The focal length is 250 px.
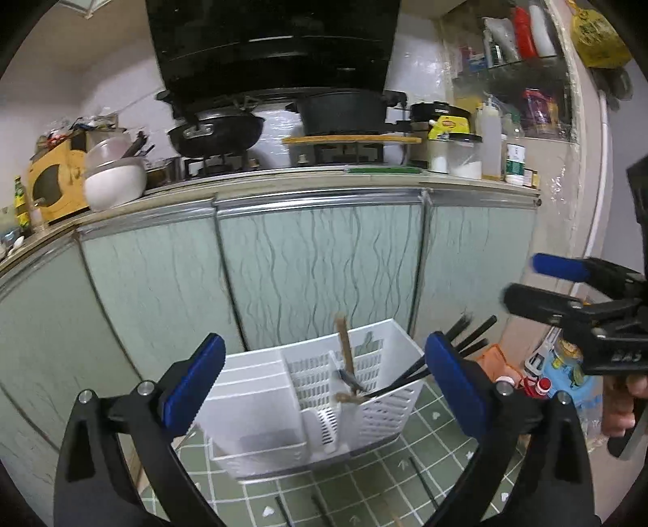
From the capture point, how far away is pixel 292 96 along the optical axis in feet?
2.707

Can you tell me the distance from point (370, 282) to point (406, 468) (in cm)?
40.9

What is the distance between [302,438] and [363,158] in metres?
0.783

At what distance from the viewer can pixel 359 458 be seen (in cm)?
27.5

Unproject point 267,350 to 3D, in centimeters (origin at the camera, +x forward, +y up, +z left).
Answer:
(24.4, -8.4, 5.8)

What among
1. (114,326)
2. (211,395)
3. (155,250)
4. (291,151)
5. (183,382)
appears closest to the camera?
(183,382)

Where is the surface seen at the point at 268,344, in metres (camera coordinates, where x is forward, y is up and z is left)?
(0.627, -0.201, 0.146)

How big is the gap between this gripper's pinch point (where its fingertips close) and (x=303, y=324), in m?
0.492

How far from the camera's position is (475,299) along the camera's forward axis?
2.077ft

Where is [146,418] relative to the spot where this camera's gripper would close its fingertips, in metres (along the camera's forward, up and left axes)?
(-0.080, -0.010, 0.053)

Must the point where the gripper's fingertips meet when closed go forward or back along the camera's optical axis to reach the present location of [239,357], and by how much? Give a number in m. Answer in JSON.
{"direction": "forward", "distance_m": 0.103}

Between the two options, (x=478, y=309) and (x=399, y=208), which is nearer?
(x=399, y=208)

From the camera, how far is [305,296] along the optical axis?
0.575 meters

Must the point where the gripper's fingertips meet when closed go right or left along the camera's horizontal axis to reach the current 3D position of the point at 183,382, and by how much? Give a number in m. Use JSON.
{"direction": "left", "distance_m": 0.050}

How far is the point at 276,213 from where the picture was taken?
0.487 metres

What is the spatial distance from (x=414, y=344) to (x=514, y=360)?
778 mm

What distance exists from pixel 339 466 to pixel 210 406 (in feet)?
0.688

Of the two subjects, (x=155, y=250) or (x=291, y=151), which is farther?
(x=291, y=151)

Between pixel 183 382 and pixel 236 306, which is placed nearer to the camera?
pixel 183 382

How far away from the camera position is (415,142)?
614 mm

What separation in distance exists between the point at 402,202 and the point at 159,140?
1057mm

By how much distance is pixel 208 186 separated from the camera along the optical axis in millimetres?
480

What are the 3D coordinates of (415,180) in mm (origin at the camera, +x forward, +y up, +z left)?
(487, 190, -197)

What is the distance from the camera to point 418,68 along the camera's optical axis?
2.654ft

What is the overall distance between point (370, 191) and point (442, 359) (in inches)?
17.46

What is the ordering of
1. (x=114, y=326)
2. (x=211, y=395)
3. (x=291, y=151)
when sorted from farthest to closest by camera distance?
(x=291, y=151) → (x=114, y=326) → (x=211, y=395)

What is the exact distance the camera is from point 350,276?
565 millimetres
